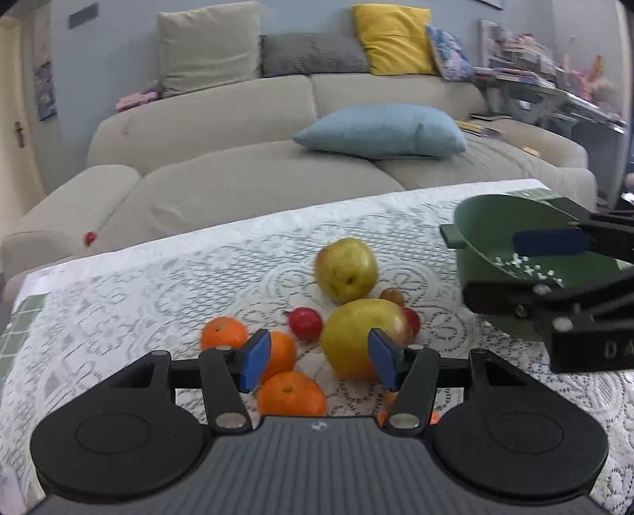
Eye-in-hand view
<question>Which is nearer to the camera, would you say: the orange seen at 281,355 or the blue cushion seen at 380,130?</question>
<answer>The orange</answer>
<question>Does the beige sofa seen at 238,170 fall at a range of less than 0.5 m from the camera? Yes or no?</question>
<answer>No</answer>
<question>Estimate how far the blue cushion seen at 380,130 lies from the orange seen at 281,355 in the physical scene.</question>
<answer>649 mm</answer>
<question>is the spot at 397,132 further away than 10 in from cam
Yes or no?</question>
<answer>Yes</answer>
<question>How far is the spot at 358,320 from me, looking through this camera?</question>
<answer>201 mm</answer>
